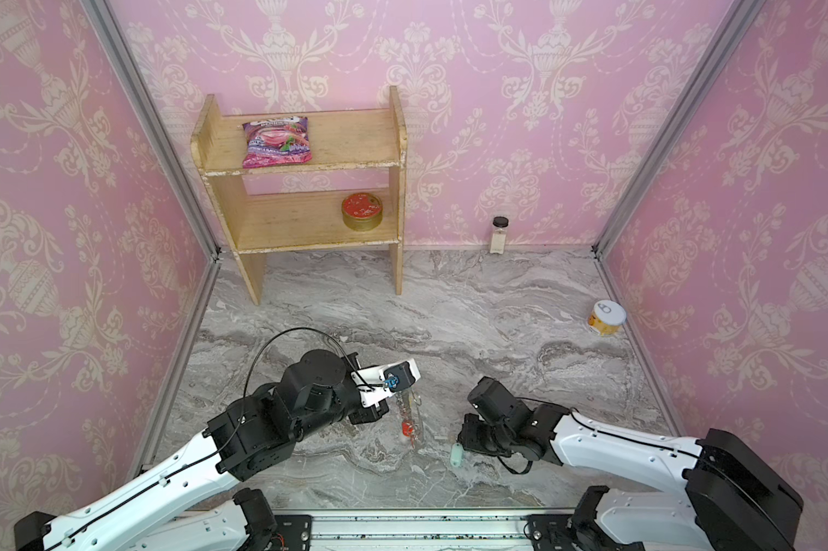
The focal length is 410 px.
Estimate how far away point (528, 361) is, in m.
0.991
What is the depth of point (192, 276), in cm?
117.5
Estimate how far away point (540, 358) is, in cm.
99.2
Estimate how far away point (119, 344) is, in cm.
84.5
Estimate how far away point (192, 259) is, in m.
1.175
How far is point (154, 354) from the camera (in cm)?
97.2
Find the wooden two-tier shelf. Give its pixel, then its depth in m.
(257, 227), 0.985 m
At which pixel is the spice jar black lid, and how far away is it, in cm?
(498, 237), 118.1 cm
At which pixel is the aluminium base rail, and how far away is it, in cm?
(359, 534), 76.3 cm
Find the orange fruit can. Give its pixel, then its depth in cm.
(606, 317), 100.6 cm
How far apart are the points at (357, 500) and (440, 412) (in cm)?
25.2
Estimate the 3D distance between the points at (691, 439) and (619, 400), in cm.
48.6
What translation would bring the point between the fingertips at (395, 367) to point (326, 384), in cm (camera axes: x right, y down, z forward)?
-8.5, -1.9, -19.6
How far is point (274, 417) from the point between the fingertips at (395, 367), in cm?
22.2
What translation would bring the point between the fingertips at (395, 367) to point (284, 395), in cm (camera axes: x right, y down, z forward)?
-13.7, -0.2, -18.3
